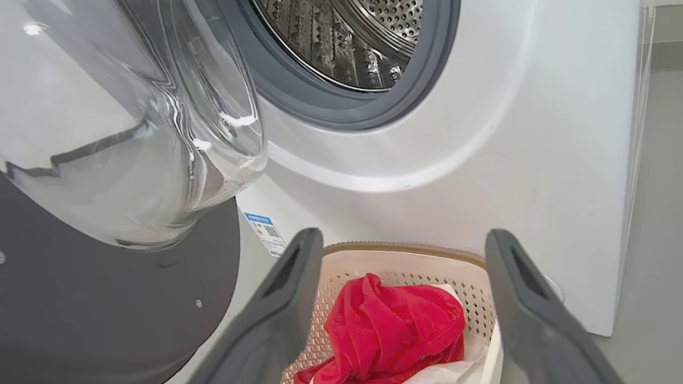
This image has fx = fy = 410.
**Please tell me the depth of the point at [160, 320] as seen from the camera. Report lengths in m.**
0.29 metres

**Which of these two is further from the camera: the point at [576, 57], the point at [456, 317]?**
The point at [456, 317]

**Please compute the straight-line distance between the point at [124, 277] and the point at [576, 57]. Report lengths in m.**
0.35 metres

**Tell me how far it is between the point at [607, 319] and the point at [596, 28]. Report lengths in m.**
0.34 metres

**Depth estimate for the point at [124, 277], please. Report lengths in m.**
0.27 metres

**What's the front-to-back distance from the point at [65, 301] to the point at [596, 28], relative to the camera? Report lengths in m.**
0.04 metres

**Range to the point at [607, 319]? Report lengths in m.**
0.44 metres

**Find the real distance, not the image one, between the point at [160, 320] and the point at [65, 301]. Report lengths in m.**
0.07 metres

